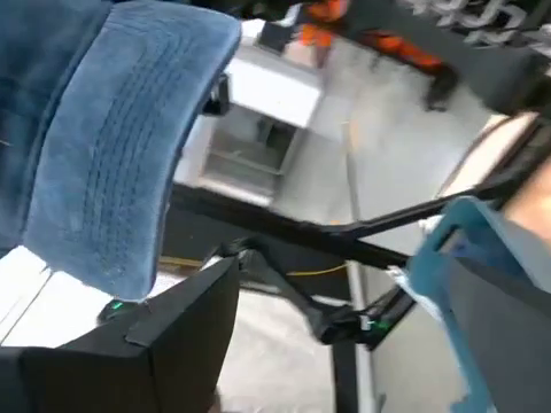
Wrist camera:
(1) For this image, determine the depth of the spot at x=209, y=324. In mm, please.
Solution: 83 millimeters
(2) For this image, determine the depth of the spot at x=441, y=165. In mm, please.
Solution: 2367 millimeters
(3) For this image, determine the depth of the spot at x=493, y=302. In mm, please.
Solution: 78 millimeters
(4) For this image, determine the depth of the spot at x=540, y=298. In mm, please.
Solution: 71 millimeters
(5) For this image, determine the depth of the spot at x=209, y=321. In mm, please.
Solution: 83 millimeters
